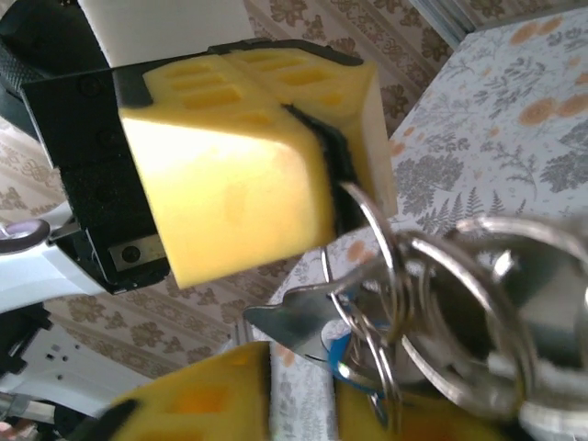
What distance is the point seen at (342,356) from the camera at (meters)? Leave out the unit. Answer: 0.083
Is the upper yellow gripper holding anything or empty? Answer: It is holding a metal ring.
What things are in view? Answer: Yellow gripper fingers, metal rings, robot arm parts, floral-patterned surface, patterned wallpaper
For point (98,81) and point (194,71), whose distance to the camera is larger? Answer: point (98,81)
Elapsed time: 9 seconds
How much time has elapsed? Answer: 9 seconds have elapsed.
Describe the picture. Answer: A yellow-tipped robot gripper holds a bunch of shiny metal rings and parts near a surface with a floral print, with patterned wallpaper behind.
